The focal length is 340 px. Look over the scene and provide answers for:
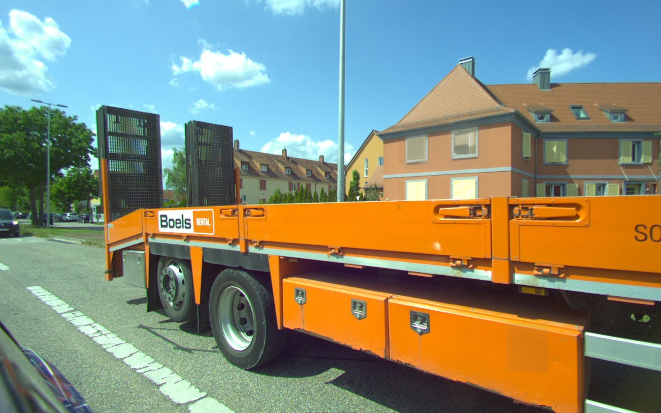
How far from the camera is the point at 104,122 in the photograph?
5.52 meters

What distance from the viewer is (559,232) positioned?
4.95 feet

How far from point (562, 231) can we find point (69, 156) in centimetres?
3931

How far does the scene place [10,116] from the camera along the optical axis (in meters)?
29.6

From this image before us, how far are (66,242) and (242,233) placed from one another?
1880 cm

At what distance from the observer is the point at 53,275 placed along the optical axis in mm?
8181

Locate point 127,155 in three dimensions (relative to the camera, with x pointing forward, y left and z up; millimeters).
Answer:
(5802, 3338, 818)

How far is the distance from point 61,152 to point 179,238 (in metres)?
33.1

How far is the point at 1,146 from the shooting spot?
88.6 ft

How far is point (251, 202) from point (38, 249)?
1611cm

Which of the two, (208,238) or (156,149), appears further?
(156,149)

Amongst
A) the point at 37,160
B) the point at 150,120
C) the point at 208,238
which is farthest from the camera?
the point at 37,160

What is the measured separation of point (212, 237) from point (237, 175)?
405cm

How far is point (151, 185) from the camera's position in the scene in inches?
240

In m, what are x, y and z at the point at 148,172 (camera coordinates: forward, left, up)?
(6.03, 3.10, 0.56)

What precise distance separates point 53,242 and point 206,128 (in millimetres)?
16272

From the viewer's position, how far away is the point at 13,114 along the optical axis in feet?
106

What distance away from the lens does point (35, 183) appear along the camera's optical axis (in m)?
30.9

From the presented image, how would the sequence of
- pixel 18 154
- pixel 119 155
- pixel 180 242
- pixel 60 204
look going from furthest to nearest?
pixel 60 204
pixel 18 154
pixel 119 155
pixel 180 242

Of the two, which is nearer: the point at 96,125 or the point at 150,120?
the point at 96,125

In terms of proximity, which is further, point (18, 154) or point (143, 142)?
point (18, 154)

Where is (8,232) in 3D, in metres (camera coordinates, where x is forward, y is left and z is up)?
(21.12, 19.48, -1.60)

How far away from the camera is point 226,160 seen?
7.18 meters
